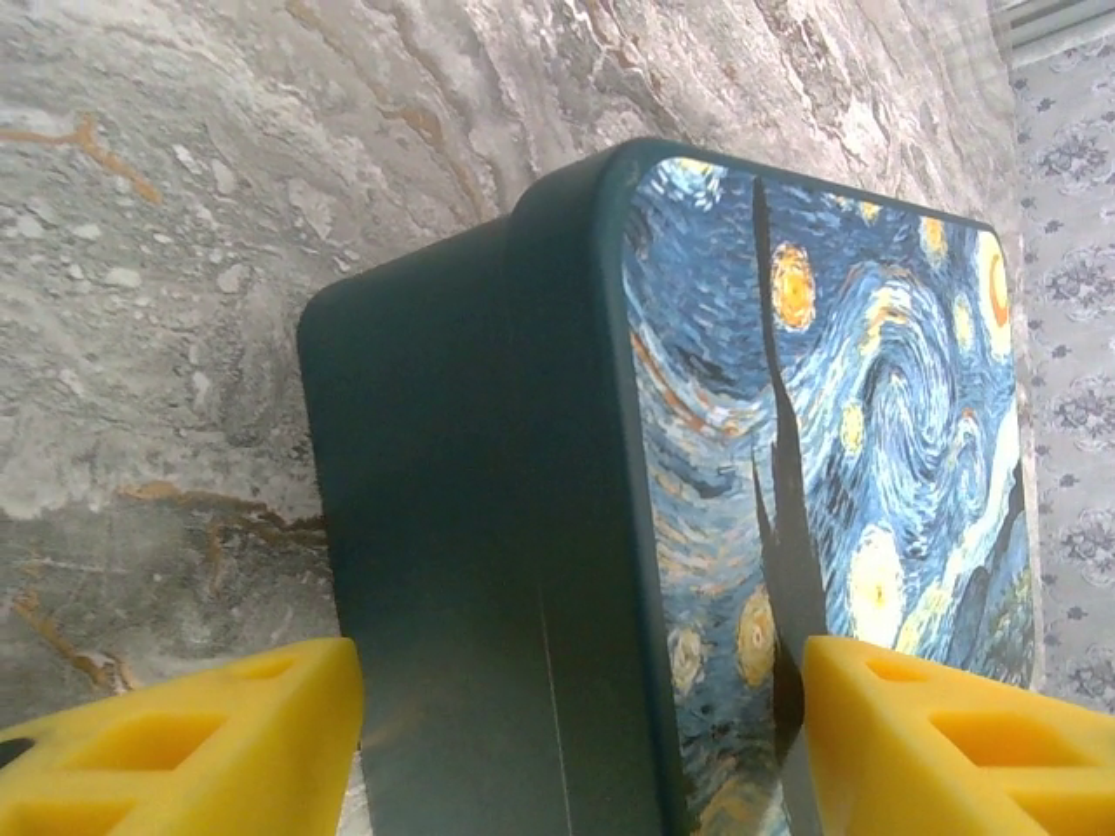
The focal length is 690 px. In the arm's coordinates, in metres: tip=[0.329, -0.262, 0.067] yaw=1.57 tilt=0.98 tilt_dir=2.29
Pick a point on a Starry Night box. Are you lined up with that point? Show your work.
Starry Night box: at (471, 490)
Going straight down, the gripper lands at: (568, 671)
Offset right in the picture: about -0.015 m
Offset up in the picture: about 0.025 m
Picture right, in the arm's axes = (cos(yaw), sin(yaw)) = (cos(1.57), sin(1.57)) = (0.001, 1.000)
Picture up, in the arm's axes = (-sin(yaw), cos(yaw)) = (-1.000, 0.001)
Move = offset right * picture right + offset up * picture up = -0.015 * (0.001, 1.000) + 0.025 * (-1.000, 0.001) = (-0.025, -0.015) m
New position = tip + move = (0.329, -0.262) + (-0.025, -0.015) = (0.304, -0.277) m
Distance to move = sqrt((-0.025)^2 + (-0.015)^2) = 0.029 m
Lined up (within 0.02 m)? 0.029 >= 0.02, so no
